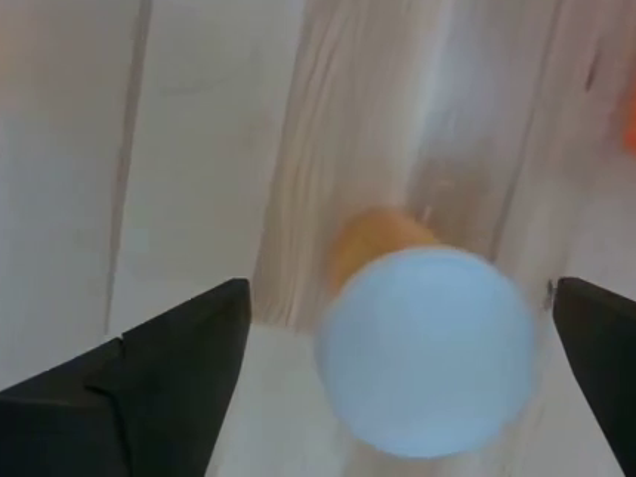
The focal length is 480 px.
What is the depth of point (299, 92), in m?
0.147
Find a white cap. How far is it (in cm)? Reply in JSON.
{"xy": [426, 334], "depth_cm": 9.4}
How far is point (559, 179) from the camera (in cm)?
16.0
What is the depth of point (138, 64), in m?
0.142
